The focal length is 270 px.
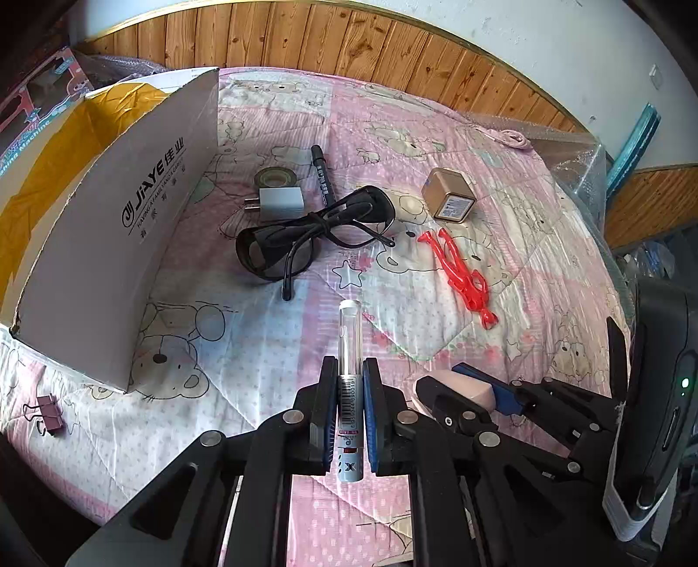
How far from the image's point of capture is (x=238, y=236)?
0.21m

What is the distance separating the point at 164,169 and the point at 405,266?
0.24 metres

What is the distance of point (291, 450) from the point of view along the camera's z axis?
68 millimetres

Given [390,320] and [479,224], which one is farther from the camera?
[479,224]

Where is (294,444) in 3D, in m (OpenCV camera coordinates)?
(-0.017, 0.045, 0.071)

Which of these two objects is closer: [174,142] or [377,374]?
[377,374]

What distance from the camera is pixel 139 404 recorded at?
137 millimetres

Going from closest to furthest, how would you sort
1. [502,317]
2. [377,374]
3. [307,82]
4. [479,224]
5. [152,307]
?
[377,374] < [152,307] < [502,317] < [479,224] < [307,82]

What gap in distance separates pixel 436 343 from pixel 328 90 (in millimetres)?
562

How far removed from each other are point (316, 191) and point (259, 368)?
0.20 metres

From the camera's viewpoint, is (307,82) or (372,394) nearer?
(372,394)

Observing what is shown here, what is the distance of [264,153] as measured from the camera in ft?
0.97

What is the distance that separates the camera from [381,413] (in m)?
0.08

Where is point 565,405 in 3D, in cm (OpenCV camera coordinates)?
(12.5, 6.4, 10.7)

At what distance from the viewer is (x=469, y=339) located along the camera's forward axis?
234 mm

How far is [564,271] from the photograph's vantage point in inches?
13.75

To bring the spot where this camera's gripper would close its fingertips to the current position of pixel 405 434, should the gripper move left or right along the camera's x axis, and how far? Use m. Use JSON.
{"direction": "right", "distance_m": 0.018}

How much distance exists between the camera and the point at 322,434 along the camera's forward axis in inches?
2.87

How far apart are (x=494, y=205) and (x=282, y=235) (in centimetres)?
34.9

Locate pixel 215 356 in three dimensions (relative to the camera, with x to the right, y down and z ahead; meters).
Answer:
(-0.096, 0.044, 0.173)

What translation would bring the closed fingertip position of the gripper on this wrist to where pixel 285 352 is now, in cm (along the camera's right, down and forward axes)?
(-4.6, 0.7, 5.9)

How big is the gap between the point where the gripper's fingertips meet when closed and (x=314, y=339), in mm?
74

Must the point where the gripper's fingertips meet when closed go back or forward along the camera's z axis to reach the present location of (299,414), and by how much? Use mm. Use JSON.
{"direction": "back", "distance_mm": 50}

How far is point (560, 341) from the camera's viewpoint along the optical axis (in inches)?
10.59

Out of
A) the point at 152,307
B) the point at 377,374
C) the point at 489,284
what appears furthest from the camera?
the point at 489,284

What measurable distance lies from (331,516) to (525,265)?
373 millimetres

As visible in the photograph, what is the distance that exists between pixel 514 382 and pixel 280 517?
0.508 ft
